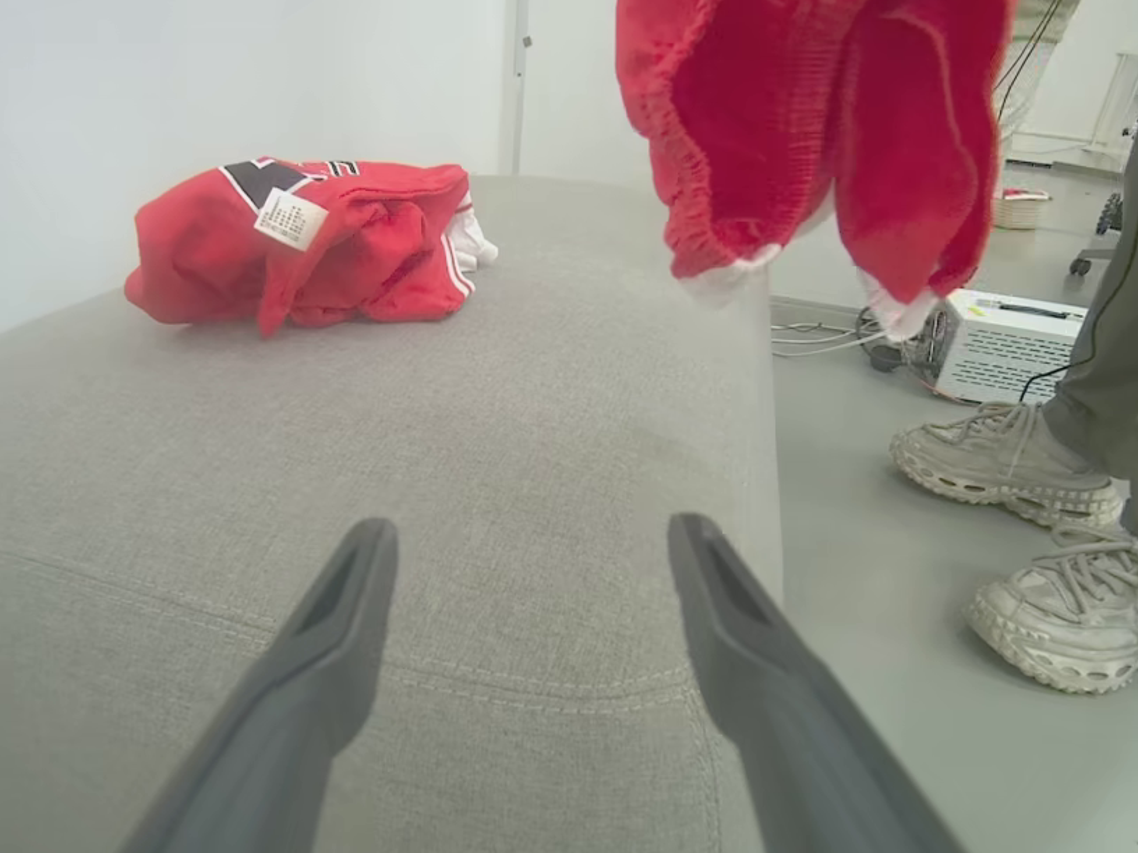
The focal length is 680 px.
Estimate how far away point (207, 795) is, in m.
0.06
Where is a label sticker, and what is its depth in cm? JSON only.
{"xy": [293, 216], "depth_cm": 36.8}
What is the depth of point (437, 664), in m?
0.26
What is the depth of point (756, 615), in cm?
8.4
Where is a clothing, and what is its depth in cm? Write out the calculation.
Location: (248, 255)
Edges: (307, 325), (313, 162)
Span in pixels = √((313 − 307)² + (325 − 162)²) = 163 px
True span ≈ 9.6 cm
Distance from the camera = focal length × true span / span in pixels = 680 × 9.6 / 163 = 40.0 cm
